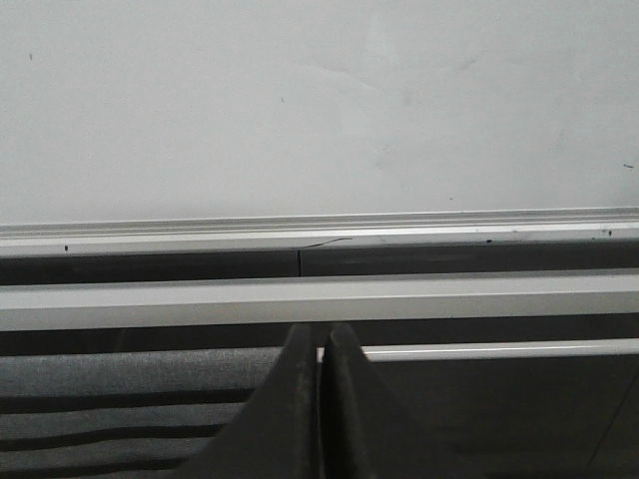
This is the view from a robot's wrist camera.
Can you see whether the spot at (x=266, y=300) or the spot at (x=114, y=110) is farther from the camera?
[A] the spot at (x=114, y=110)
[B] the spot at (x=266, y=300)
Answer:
B
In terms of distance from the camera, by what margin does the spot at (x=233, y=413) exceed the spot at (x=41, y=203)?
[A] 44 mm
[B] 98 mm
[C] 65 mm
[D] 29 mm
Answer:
B
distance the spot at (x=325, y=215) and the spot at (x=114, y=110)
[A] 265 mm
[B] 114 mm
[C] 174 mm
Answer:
B
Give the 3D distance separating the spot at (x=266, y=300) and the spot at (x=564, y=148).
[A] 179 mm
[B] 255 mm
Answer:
A
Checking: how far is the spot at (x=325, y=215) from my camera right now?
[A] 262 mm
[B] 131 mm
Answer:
A
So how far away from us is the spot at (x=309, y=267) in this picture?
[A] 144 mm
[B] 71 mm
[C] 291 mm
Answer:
C
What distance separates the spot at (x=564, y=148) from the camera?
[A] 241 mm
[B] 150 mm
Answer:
A
